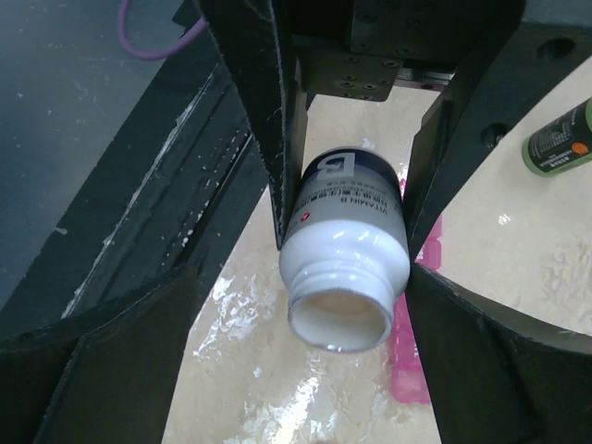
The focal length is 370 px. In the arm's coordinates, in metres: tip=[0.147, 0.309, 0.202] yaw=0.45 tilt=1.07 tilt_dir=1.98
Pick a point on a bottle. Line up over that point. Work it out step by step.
Bottle: pixel (344, 254)
Where the gripper would land: (299, 271)
Error right in the picture ≈ 0.013 m
Error up in the picture ≈ 0.004 m
Picture right, in the arm's axes = (cos(yaw), sin(yaw)) = (cos(0.45), sin(0.45)) = (0.900, 0.435)
Picture up, in the arm's axes = (-sin(yaw), cos(yaw)) = (-0.435, 0.900)
Move = error right × picture right + error up × picture up = 0.013 × (0.900, 0.435) + 0.004 × (-0.435, 0.900) = (0.010, 0.009) m
New position = tip + move = (0.147, 0.309) + (0.010, 0.009) = (0.157, 0.318) m
Distance to move = √(0.010² + 0.009²) = 0.013 m
Already lined up (within 0.02 m)? 0.013 < 0.02, so yes
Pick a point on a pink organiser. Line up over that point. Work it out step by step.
Pink organiser: pixel (408, 381)
Where the gripper would land: (299, 271)
Error right in the picture ≈ 0.110 m
Error up in the picture ≈ -0.085 m
Picture right, in the arm's axes = (cos(yaw), sin(yaw)) = (cos(0.45), sin(0.45)) = (0.900, 0.435)
Picture up, in the arm's axes = (-sin(yaw), cos(yaw)) = (-0.435, 0.900)
Move = error right × picture right + error up × picture up = 0.110 × (0.900, 0.435) + (-0.085) × (-0.435, 0.900) = (0.136, -0.029) m
New position = tip + move = (0.147, 0.309) + (0.136, -0.029) = (0.283, 0.280) m
Distance to move = √(0.136² + (-0.029)²) = 0.139 m
Already lined up (within 0.02 m)? 0.139 ≥ 0.02, so no
